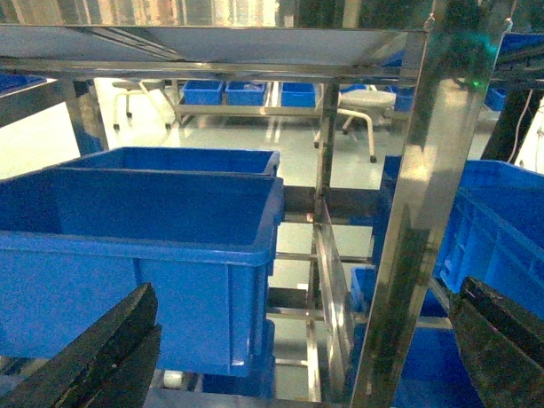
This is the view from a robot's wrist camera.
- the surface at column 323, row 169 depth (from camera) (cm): 102.6
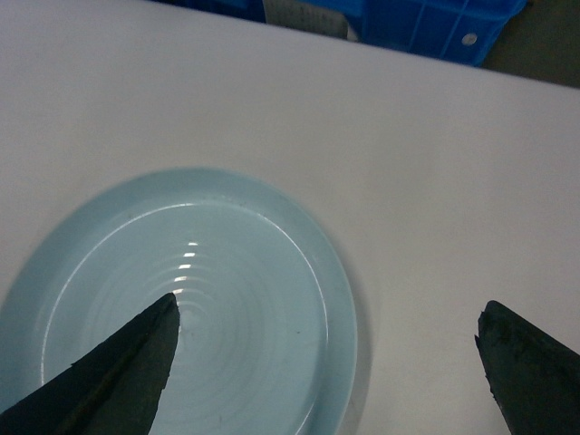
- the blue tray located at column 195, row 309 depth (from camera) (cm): 20.1
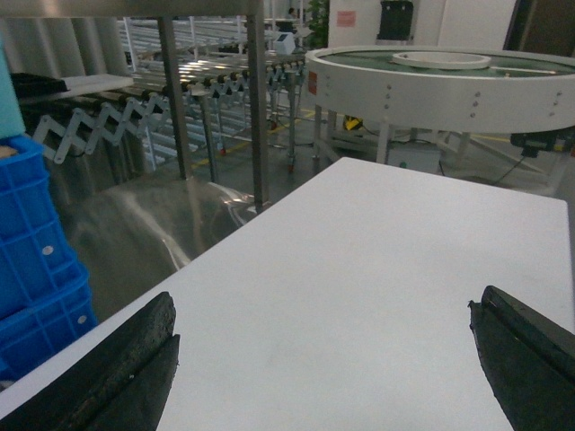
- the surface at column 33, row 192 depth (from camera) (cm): 37.0
